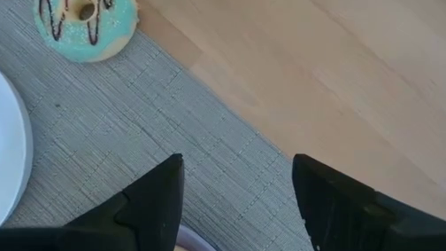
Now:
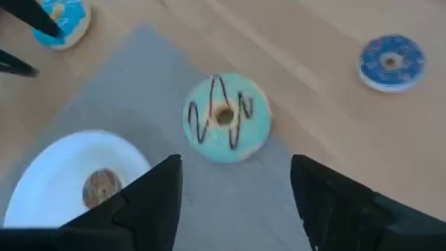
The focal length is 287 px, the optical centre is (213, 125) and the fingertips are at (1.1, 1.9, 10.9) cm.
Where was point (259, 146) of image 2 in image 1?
[125, 41]
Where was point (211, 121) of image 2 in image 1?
[67, 14]
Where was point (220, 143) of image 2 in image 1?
[79, 38]
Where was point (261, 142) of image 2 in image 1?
[127, 36]
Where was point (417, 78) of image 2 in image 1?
out of view
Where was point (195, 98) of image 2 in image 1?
out of view
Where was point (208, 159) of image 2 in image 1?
[67, 57]
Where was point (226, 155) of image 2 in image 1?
[87, 53]
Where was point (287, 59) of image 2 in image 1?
out of view
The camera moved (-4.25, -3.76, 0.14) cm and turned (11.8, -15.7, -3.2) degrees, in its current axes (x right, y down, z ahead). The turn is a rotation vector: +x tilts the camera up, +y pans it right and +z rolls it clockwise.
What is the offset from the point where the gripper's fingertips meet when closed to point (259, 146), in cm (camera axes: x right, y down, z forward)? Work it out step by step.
Match in image 1: (125, 41)
Lens distortion: small
With the camera's turn undone = (125, 41) rotated by (-11.8, 15.7, 3.2) degrees = (211, 102)
Shift in x = 211 - 259 = -48 px
Pixels from centre = 211 - 213 = -2 px
Depth = (focal length * move right - pixels from centre * move ahead) / shift = (287 * (-4.25) - (-2) * 0.14) / (-48) = (-1219.75 - (-0.28)) / (-48) = -1219.47 / (-48) = 25.4 cm
Right of the camera = (x - centre x) * depth / focal length = (259 - 213) * 25.4 / 287 = 4.1 cm
Down from the camera = (y - centre y) * depth / focal length = (146 - 125) * 25.4 / 287 = 1.9 cm
Offset = (right, down, depth) - fingertips = (4.1, 1.9, 25.4) - (1.1, 1.9, 10.9) = (3.0, 0.0, 14.5) cm
Between the fingers? no
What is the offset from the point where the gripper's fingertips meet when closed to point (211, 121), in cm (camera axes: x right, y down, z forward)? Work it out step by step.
Match in image 1: (67, 14)
Lens distortion: small
With the camera's turn undone = (67, 14) rotated by (-11.8, 15.7, 3.2) degrees = (165, 80)
Shift in x = 165 - 211 = -46 px
Pixels from centre = 165 - 213 = -48 px
Depth = (focal length * move right - pixels from centre * move ahead) / shift = (287 * (-4.25) - (-48) * 0.14) / (-46) = (-1219.75 - (-6.72)) / (-46) = -1213.03 / (-46) = 26.4 cm
Right of the camera = (x - centre x) * depth / focal length = (211 - 213) * 26.4 / 287 = -0.2 cm
Down from the camera = (y - centre y) * depth / focal length = (121 - 125) * 26.4 / 287 = -0.4 cm
Offset = (right, down, depth) - fingertips = (-0.2, -0.4, 26.4) - (1.1, 1.9, 10.9) = (-1.3, -2.3, 15.5) cm
Between the fingers? no
